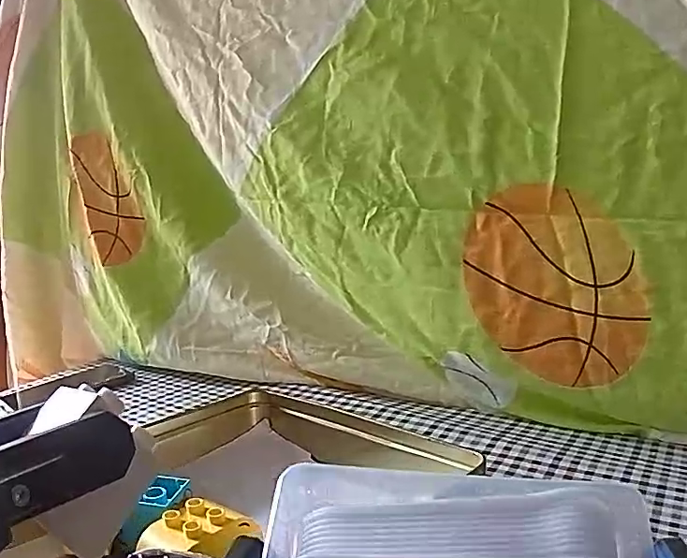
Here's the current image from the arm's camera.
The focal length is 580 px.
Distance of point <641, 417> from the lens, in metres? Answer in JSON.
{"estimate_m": 0.410}
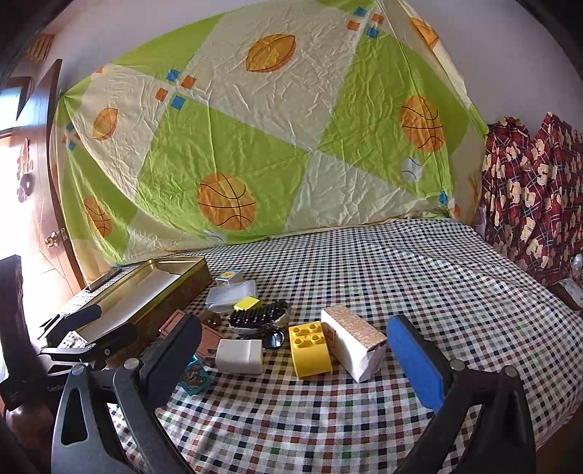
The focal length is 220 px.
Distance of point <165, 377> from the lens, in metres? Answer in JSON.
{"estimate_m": 0.067}
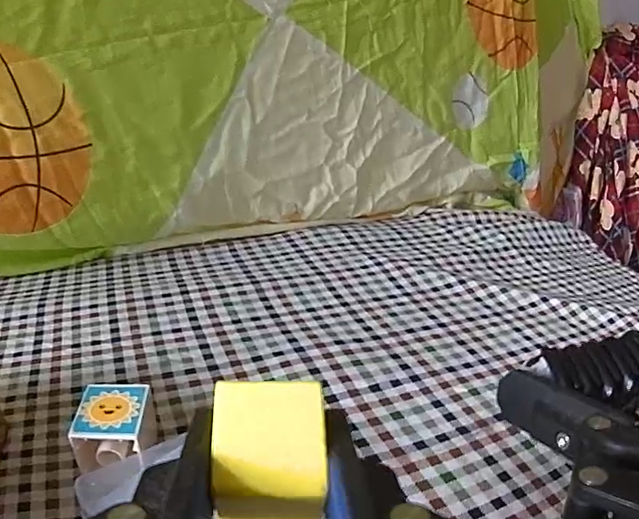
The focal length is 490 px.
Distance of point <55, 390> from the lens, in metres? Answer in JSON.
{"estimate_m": 0.244}
